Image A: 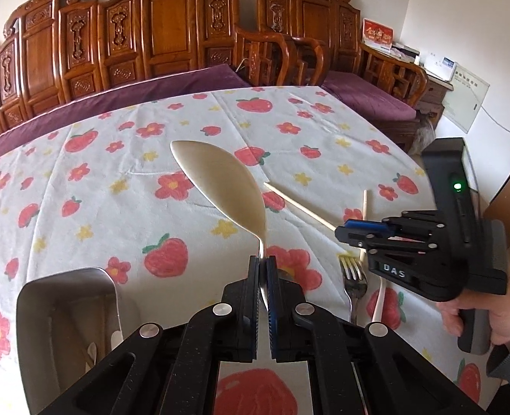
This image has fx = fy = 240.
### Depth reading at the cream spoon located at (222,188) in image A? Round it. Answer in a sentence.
The range from the camera to the cream spoon located at (222,188) in image A is 11 cm.

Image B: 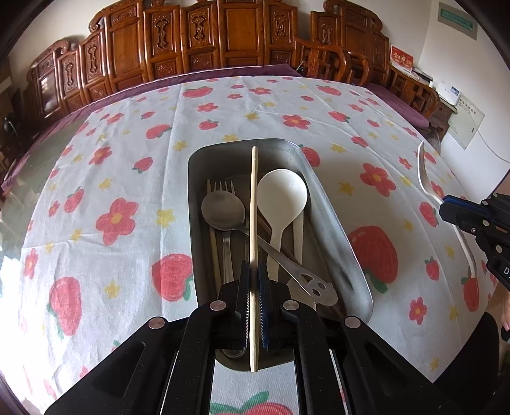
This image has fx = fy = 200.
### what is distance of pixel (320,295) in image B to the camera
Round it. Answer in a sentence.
The distance between the lens and pixel (320,295) in image B is 13 cm.

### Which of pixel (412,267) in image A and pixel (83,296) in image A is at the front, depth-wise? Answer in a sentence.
Comparing pixel (412,267) in image A with pixel (83,296) in image A, the nearer to the camera is pixel (412,267) in image A.

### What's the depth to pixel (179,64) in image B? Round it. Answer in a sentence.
From the lens, pixel (179,64) in image B is about 88 cm away.

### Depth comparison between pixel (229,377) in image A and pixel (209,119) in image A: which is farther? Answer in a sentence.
Out of pixel (229,377) in image A and pixel (209,119) in image A, the one further from the camera is pixel (209,119) in image A.

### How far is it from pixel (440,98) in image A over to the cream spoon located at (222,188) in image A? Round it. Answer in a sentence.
Pixel (440,98) in image A and the cream spoon located at (222,188) in image A sit about 180 cm from each other.

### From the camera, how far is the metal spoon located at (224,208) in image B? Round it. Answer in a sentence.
The distance from the camera to the metal spoon located at (224,208) in image B is 21 cm.

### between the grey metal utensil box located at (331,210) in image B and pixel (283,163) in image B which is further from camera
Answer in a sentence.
Of the pair the grey metal utensil box located at (331,210) in image B and pixel (283,163) in image B, the one farther out is pixel (283,163) in image B.

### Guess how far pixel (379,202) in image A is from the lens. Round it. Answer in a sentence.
Along the camera's viewing axis, pixel (379,202) in image A is 31 cm out.

